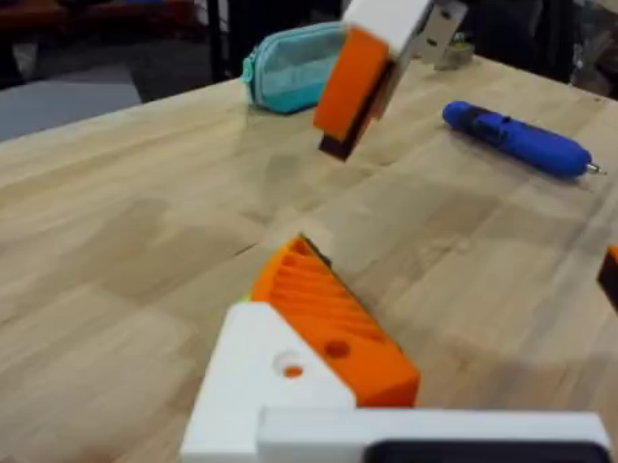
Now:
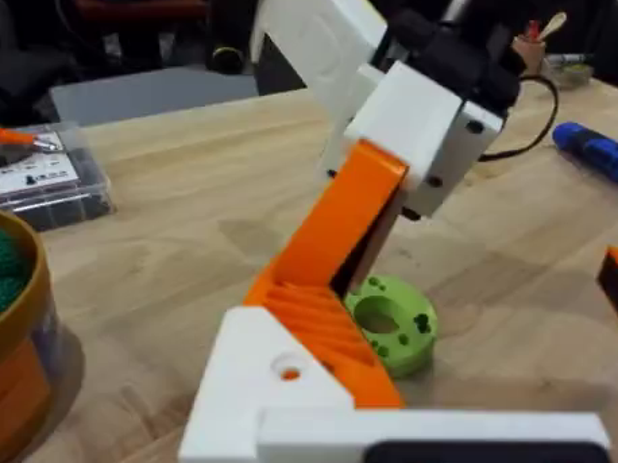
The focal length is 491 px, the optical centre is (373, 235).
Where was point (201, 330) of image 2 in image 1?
[93, 374]
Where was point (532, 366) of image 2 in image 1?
[448, 347]
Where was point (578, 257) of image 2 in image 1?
[479, 231]
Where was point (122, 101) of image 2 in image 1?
out of view
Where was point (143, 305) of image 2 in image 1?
[19, 359]
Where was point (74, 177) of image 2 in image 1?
out of view
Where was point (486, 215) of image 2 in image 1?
[388, 203]
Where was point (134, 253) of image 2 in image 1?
[1, 300]
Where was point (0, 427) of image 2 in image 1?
out of view
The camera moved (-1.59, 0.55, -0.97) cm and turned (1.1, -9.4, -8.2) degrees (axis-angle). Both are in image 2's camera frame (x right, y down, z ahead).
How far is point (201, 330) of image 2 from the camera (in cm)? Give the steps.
In image 1: (93, 374)
Lens distortion: small
With the camera's turn undone = (93, 374) rotated by (-1.1, 9.4, 8.2) degrees = (174, 340)
Parallax in x = 174 - 201 = -27 px
Pixels from centre = 174 - 373 = -199 px
Depth = (focal length * move right - pixels from centre * move ahead) / parallax = (491 * (-1.59) - (-199) * (-0.97)) / (-27) = (-780.69 - 193.03) / (-27) = -973.72 / (-27) = 36.1 cm
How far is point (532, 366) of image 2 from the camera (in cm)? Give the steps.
In image 1: (448, 347)
Lens distortion: small
With the camera's turn undone = (448, 347) rotated by (-1.1, 9.4, 8.2) degrees = (515, 377)
Parallax in x = 515 - 532 = -17 px
Pixels from centre = 515 - 373 = 142 px
Depth = (focal length * move right - pixels from centre * move ahead) / parallax = (491 * (-1.59) - 142 * (-0.97)) / (-17) = (-780.69 - (-137.74)) / (-17) = -642.95 / (-17) = 37.8 cm
